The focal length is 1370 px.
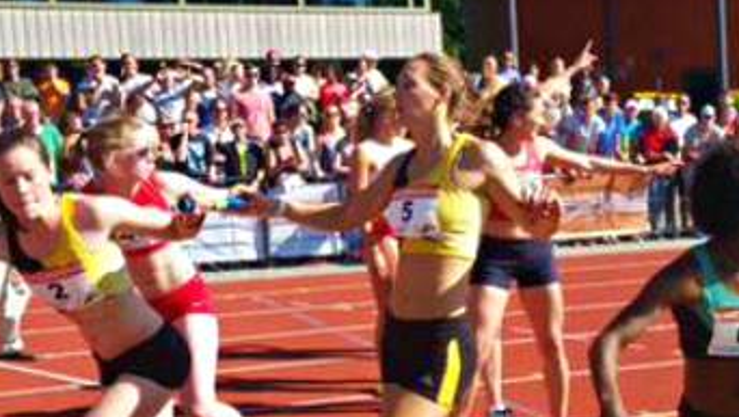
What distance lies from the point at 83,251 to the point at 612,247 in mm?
15615

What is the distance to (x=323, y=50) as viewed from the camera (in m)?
26.0

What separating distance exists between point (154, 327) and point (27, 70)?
19496 millimetres

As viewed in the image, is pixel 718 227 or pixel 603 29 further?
pixel 603 29

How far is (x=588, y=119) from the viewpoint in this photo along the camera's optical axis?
20.7 m

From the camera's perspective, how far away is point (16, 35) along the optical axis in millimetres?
23683

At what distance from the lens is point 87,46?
24.1 metres

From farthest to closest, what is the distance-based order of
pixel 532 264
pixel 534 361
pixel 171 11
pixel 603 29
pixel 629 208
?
1. pixel 603 29
2. pixel 171 11
3. pixel 629 208
4. pixel 534 361
5. pixel 532 264

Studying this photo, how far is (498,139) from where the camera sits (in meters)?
7.70

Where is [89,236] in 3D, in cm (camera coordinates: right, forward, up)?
(-106, 534, -11)

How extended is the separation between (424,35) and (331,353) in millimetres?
16078

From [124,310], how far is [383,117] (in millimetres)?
2810

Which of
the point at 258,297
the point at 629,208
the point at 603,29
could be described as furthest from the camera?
the point at 603,29

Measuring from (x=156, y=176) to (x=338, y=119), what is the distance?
12271 millimetres

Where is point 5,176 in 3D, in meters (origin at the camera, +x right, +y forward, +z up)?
(-1.33, 5.15, 0.12)

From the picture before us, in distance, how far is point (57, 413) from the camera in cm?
937

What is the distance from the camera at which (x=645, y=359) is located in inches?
414

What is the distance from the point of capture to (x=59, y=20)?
23.9 meters

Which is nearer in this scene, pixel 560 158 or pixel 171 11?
pixel 560 158

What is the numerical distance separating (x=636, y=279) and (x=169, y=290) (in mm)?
10490

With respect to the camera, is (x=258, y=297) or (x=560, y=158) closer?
(x=560, y=158)

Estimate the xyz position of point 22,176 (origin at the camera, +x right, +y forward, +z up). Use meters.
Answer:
(-1.27, 5.17, 0.12)

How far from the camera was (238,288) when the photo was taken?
1685cm
